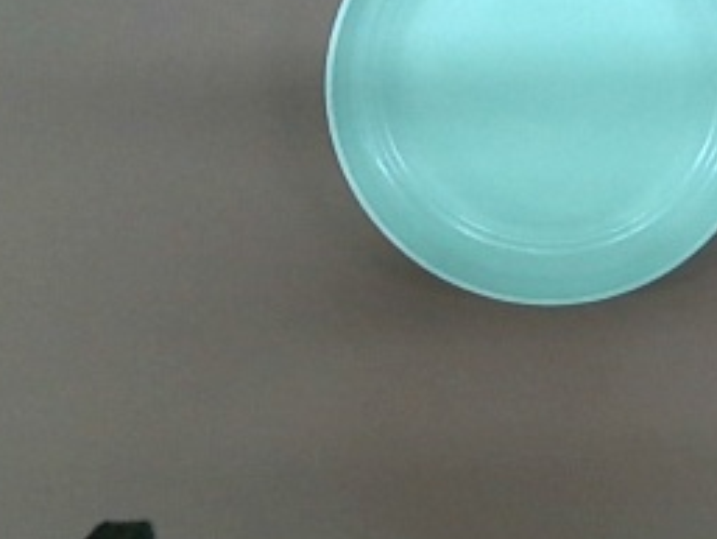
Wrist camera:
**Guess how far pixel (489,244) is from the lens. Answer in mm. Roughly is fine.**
507 millimeters

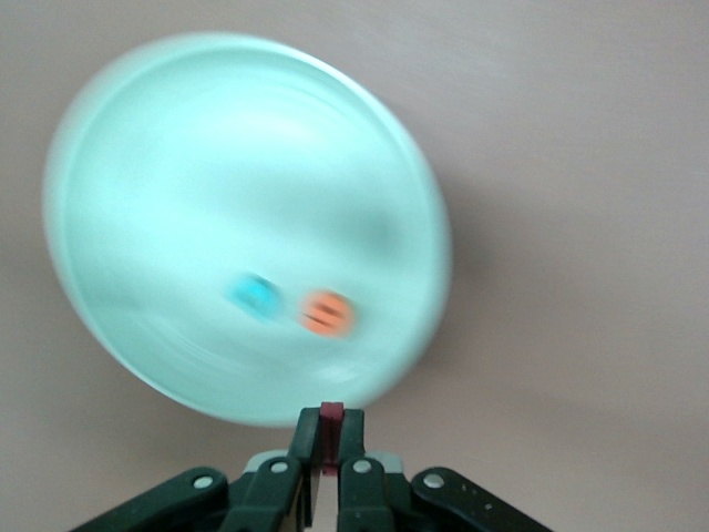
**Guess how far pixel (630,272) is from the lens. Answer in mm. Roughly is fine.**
225 millimeters

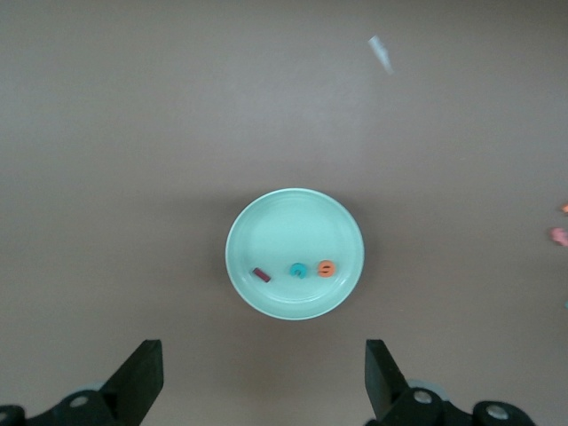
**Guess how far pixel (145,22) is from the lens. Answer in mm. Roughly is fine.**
457 millimeters

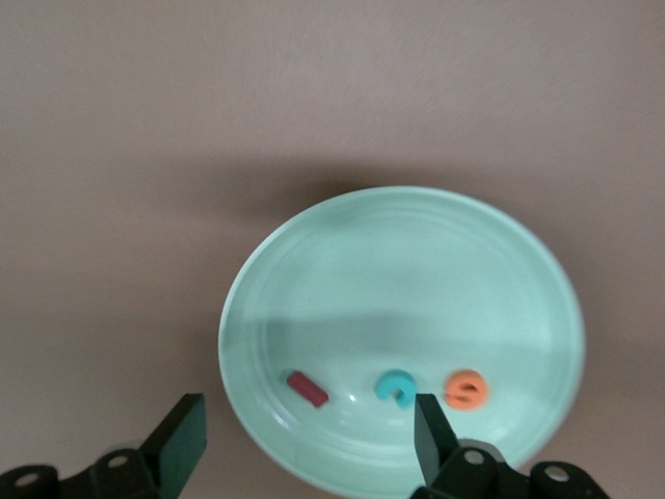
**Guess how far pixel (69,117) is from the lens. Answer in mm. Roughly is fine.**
218 millimeters

